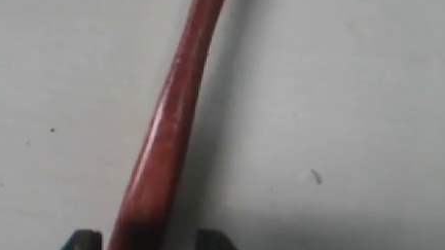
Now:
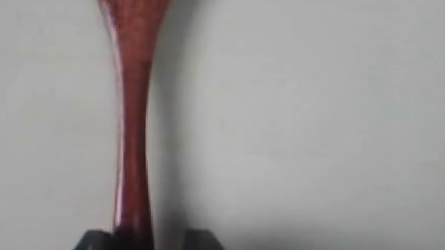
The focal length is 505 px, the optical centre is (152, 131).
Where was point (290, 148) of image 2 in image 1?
[413, 54]
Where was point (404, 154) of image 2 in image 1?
out of view
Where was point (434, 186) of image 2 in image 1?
out of view
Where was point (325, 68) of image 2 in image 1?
out of view
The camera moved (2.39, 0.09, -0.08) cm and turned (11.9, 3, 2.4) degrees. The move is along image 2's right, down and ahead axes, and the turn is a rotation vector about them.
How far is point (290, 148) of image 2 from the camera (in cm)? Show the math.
In image 1: (413, 54)
Lens distortion: small
With the camera's turn undone = (413, 54) rotated by (-11.9, -3, -2.4) degrees = (376, 150)
Disparity in x = 376 - 290 = 86 px
Pixels from centre = 376 - 152 = 224 px
Depth = (focal length × move right - pixels from centre × move ahead) / disparity = (505 × 2.39 - 224 × (-0.08)) / 86 = (1206.95 - (-17.92)) / 86 = 1224.87 / 86 = 14.2 cm
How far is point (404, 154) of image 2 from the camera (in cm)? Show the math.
In image 1: out of view, so can't triangulate
Depth ≈ 14.7 cm
